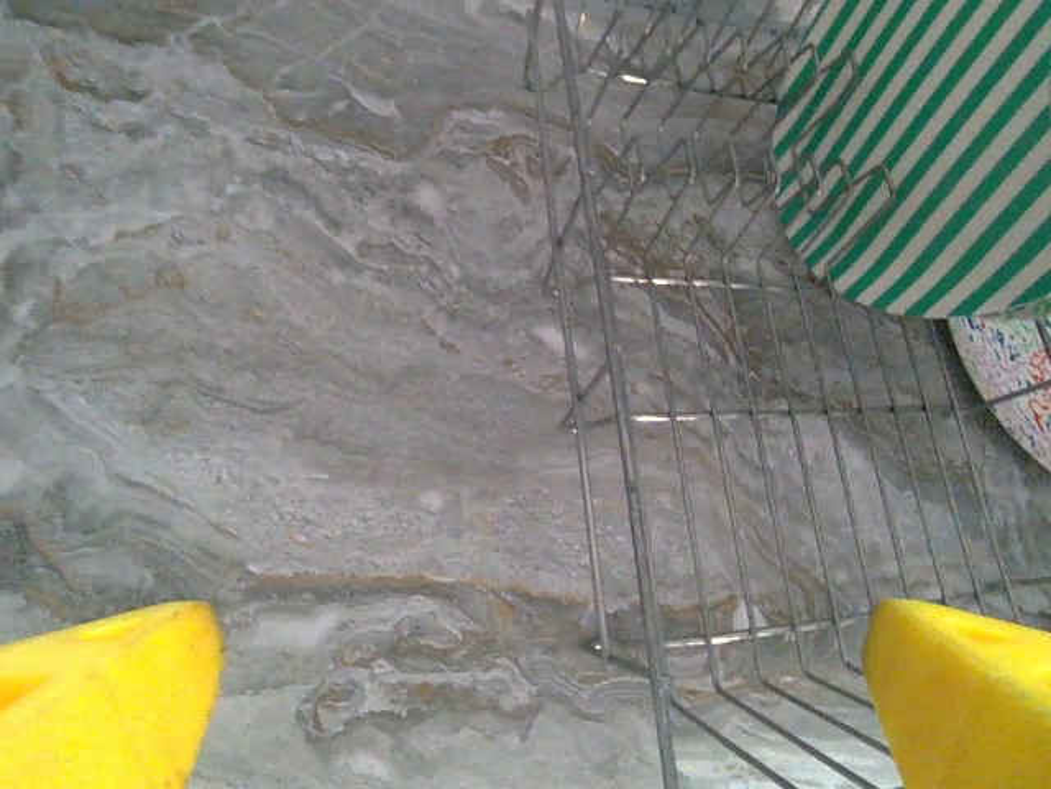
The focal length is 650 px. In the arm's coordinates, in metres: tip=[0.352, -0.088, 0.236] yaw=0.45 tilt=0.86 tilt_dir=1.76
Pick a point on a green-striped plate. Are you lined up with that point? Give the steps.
Green-striped plate: at (917, 99)
Where the gripper would land, going straight down: (401, 647)
Error right in the image ≈ 0.256 m
Error up in the image ≈ 0.289 m
Image right, in the arm's axes = (cos(yaw), sin(yaw)) = (cos(0.45), sin(0.45)) = (0.900, 0.435)
Image up, in the arm's axes = (-sin(yaw), cos(yaw)) = (-0.435, 0.900)
Move = error right × image right + error up × image up = 0.256 × (0.900, 0.435) + 0.289 × (-0.435, 0.900) = (0.105, 0.371) m
New position = tip + move = (0.352, -0.088) + (0.105, 0.371) = (0.457, 0.283) m
Distance to move = √(0.105² + 0.371²) = 0.386 m
Lined up (within 0.02 m)? 0.386 ≥ 0.02, so no
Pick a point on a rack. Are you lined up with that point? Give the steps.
Rack: at (808, 444)
Where the gripper would land, going straight down: (401, 647)
Error right in the image ≈ 0.235 m
Error up in the image ≈ 0.115 m
Image right, in the arm's axes = (cos(yaw), sin(yaw)) = (cos(0.45), sin(0.45)) = (0.900, 0.435)
Image up, in the arm's axes = (-sin(yaw), cos(yaw)) = (-0.435, 0.900)
Move = error right × image right + error up × image up = 0.235 × (0.900, 0.435) + 0.115 × (-0.435, 0.900) = (0.161, 0.206) m
New position = tip + move = (0.352, -0.088) + (0.161, 0.206) = (0.513, 0.118) m
Distance to move = √(0.161² + 0.206²) = 0.261 m
Lined up (within 0.02 m)? 0.261 ≥ 0.02, so no
